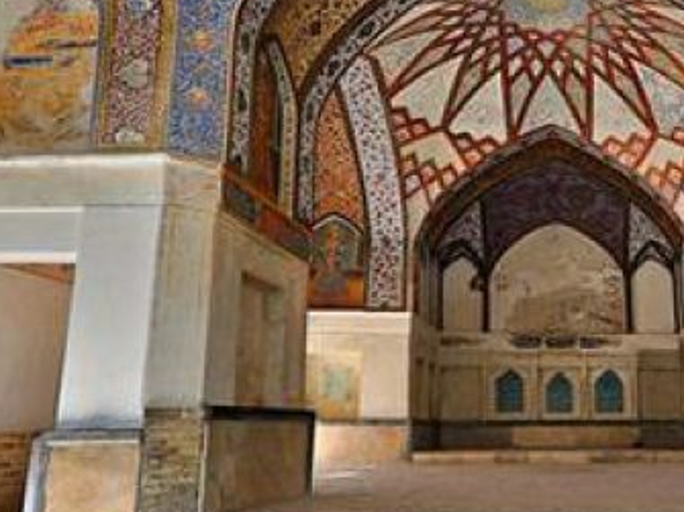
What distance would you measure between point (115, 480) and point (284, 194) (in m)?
2.45

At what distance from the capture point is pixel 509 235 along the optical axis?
44.9 feet

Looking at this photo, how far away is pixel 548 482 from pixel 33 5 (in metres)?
5.76

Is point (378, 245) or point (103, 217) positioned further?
point (378, 245)

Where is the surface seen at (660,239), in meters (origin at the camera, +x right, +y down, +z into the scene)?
(5.37, -0.27, 12.69)

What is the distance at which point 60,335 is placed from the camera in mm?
6917

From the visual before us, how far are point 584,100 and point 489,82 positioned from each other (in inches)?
54.9

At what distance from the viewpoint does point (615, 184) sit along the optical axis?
11.9 m

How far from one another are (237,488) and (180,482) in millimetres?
558

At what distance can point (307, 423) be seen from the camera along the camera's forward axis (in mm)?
6539

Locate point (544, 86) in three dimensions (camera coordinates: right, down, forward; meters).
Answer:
(2.91, -2.43, 11.11)

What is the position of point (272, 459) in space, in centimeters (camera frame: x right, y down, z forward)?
(-42, 143, 590)

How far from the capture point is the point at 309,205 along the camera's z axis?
6.89 meters

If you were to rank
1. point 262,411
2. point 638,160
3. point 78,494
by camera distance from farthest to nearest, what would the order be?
point 638,160, point 262,411, point 78,494

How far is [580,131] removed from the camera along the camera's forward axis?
36.9ft

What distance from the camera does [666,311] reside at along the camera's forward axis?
498 inches

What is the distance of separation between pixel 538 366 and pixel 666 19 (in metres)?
6.37

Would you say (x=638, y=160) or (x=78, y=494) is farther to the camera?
(x=638, y=160)

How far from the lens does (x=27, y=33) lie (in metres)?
5.75

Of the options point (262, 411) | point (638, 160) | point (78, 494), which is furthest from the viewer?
point (638, 160)

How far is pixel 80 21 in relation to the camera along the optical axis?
18.7 feet

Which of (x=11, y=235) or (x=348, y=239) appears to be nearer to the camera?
(x=11, y=235)

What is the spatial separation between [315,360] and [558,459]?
391cm
